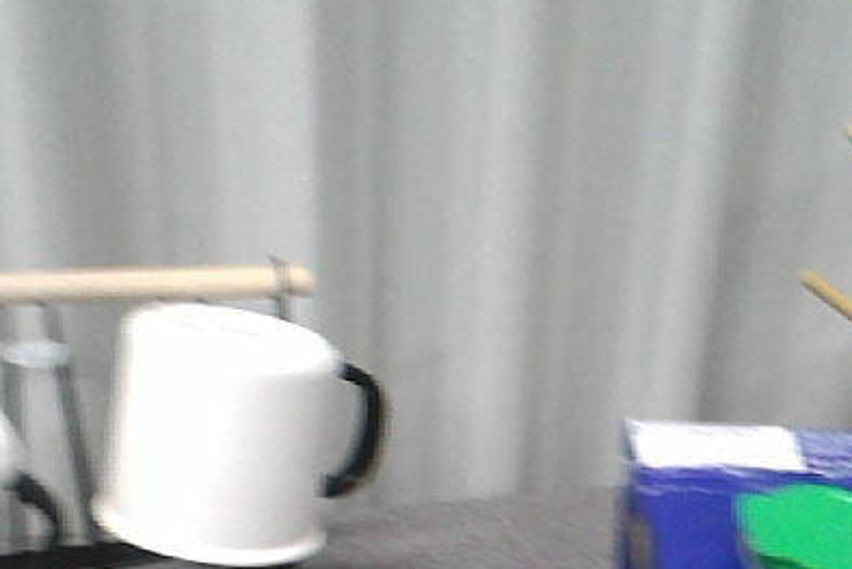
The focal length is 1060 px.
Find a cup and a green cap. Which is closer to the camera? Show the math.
Cup: at (228, 392), depth ≈ 40.8 cm
Green cap: at (818, 541), depth ≈ 21.7 cm
Comparison: 21.7 < 40.8
Closer: green cap
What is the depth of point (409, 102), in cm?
61.1
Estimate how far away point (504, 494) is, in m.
0.704
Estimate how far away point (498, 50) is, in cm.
59.4
